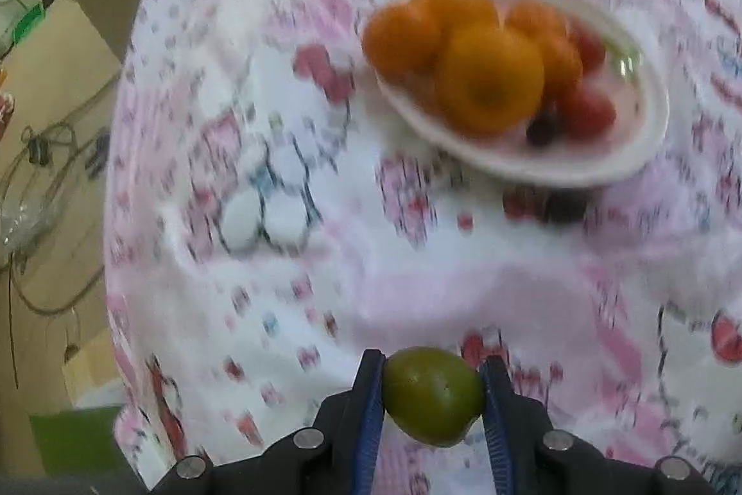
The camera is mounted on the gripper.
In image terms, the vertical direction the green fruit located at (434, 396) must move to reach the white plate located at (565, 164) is up.
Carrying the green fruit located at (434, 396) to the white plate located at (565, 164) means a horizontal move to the right in the frame.
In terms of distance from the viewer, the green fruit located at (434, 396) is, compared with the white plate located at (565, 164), closer.
